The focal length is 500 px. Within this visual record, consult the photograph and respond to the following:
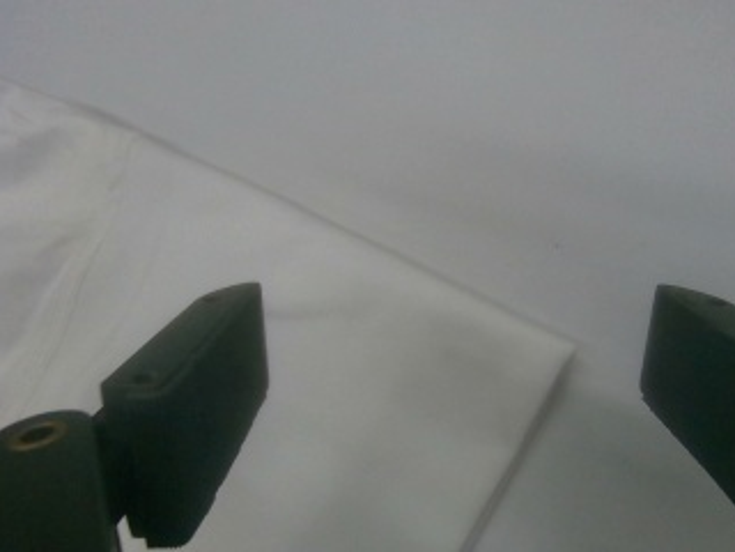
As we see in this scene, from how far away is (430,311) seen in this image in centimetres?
14.8

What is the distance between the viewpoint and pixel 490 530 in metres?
0.116

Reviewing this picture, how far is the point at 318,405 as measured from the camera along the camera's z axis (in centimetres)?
14.2

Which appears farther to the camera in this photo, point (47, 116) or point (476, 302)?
point (47, 116)

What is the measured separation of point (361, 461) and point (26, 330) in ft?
0.420

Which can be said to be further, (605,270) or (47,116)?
(47,116)

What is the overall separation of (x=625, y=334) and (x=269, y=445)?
4.03 inches

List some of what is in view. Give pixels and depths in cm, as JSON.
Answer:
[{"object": "cloth", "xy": [357, 366], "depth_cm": 14.5}]

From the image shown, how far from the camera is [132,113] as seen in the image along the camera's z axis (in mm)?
229

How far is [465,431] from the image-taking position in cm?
12.9

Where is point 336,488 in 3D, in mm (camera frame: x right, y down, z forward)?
(-8, 55, 129)

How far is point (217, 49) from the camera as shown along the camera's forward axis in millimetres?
241

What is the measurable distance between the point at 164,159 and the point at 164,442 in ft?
0.551

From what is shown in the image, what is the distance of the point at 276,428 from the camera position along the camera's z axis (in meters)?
0.141

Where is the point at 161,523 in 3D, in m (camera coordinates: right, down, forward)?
(-0.027, 0.033, 0.068)

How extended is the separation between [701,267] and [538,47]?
11.1 cm

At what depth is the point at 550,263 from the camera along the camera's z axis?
0.483 ft
